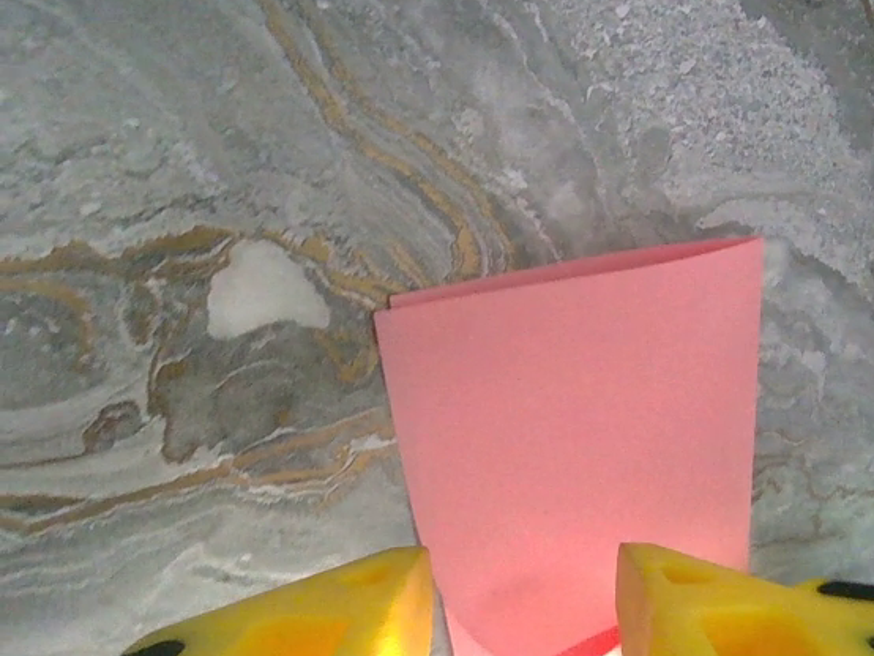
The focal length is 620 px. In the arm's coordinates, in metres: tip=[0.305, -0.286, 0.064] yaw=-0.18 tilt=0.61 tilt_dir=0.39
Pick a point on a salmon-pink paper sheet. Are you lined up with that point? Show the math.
Salmon-pink paper sheet: pixel (573, 399)
Where the gripper would land if it went straight down: (408, 481)
Gap right in the image: about 0.042 m
Gap up in the image: about 0.015 m
Image right, in the arm's axes = (cos(yaw), sin(yaw)) = (cos(-0.18), sin(-0.18)) = (0.984, -0.179)
Image up, in the arm's axes = (-sin(yaw), cos(yaw)) = (0.179, 0.984)
Move = gap right * image right + gap up * image up = 0.042 * (0.984, -0.179) + 0.015 * (0.179, 0.984) = (0.044, 0.007) m
Target = tip + move = (0.305, -0.286) + (0.044, 0.007) = (0.349, -0.279) m
Distance to move = sqrt(0.044^2 + 0.007^2) = 0.045 m
Lined up (within 0.02 m)? 0.045 >= 0.02, so no
